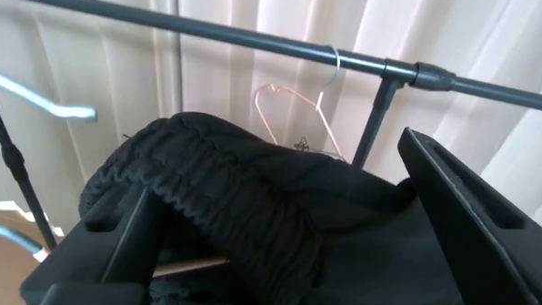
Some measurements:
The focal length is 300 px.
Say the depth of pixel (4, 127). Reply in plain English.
In this image, the depth of pixel (4, 127) is roughly 715 mm.

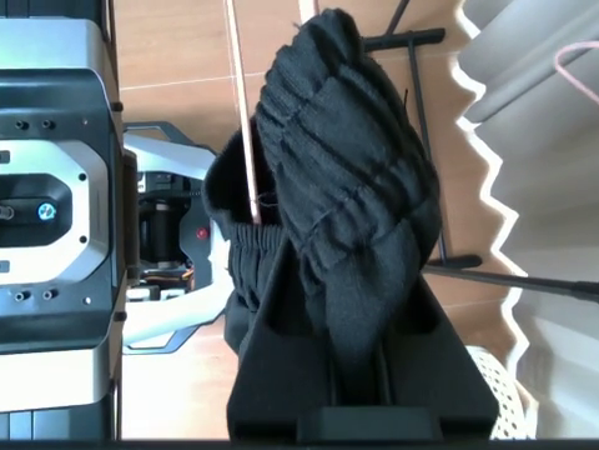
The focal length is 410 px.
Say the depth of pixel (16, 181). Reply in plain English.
In this image, the depth of pixel (16, 181) is roughly 395 mm.

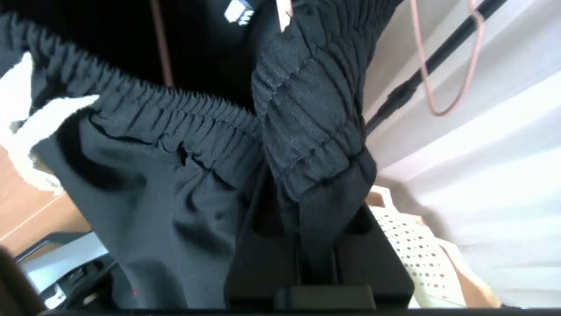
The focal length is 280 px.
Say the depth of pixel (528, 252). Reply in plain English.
In this image, the depth of pixel (528, 252) is roughly 924 mm.

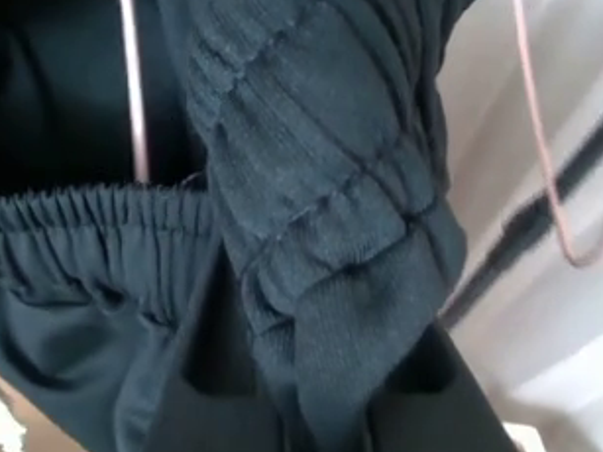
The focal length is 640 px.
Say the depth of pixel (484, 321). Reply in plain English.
In this image, the depth of pixel (484, 321) is roughly 1154 mm.

